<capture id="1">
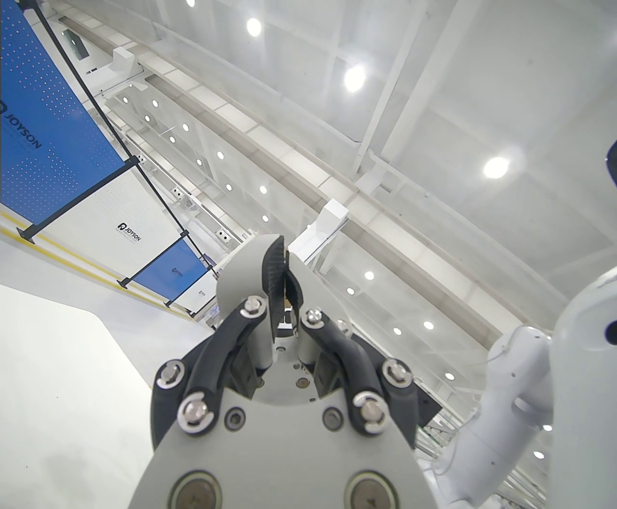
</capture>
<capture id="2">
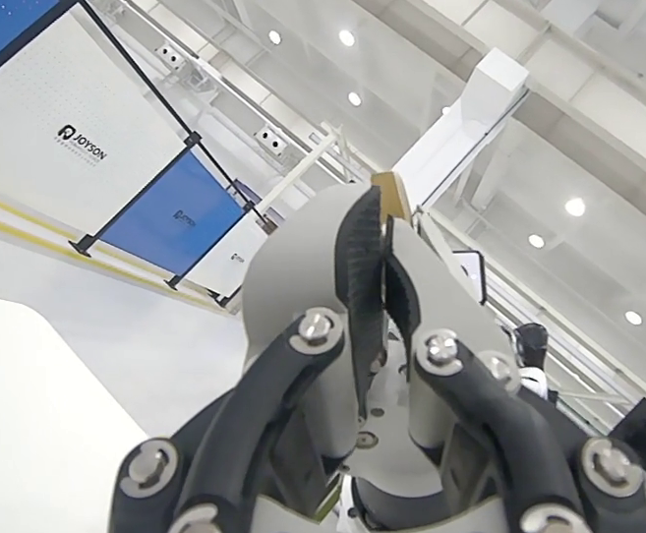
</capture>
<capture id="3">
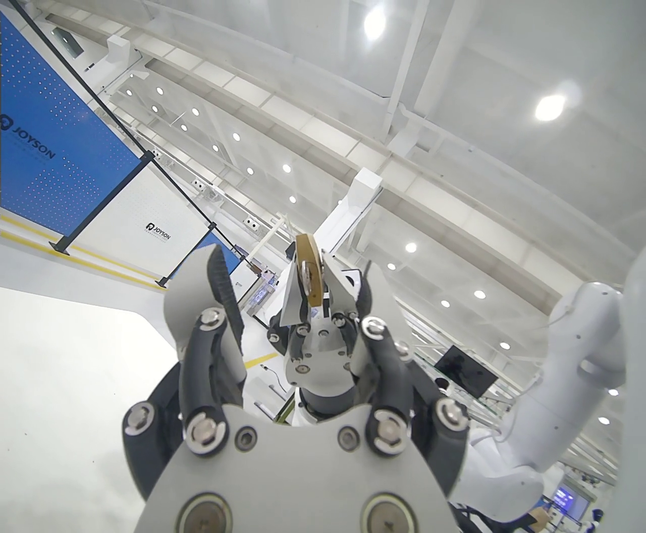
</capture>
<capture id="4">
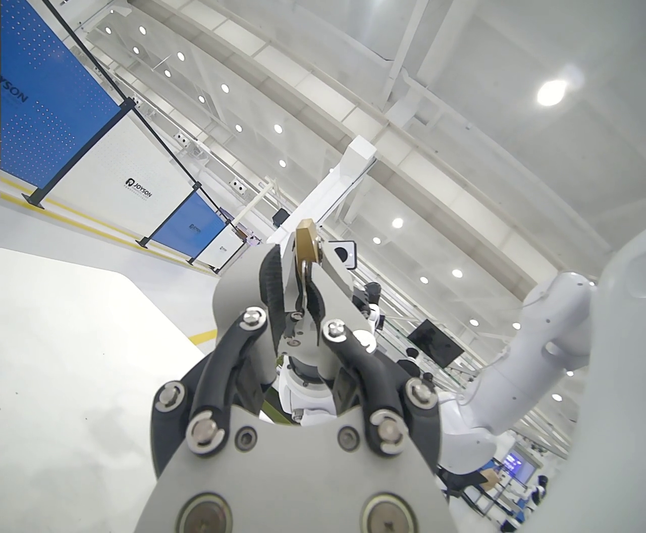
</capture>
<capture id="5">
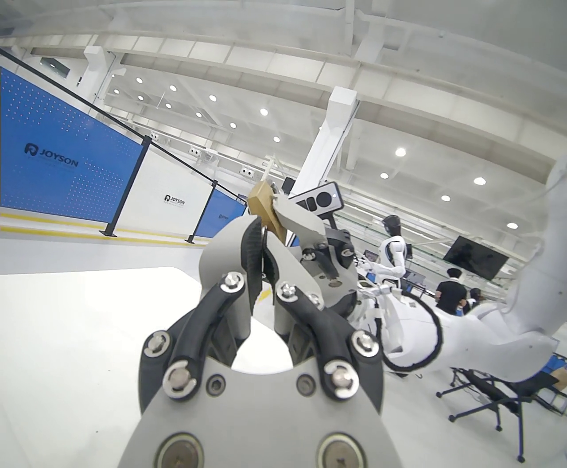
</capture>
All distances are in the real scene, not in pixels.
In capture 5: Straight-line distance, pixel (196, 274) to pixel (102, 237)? about 3.3 ft
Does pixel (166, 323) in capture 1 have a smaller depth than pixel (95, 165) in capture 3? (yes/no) no
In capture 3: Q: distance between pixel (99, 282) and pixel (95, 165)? about 3.1 ft
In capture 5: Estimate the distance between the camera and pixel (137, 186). about 7.6 ft
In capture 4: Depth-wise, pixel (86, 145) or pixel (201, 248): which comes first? pixel (86, 145)
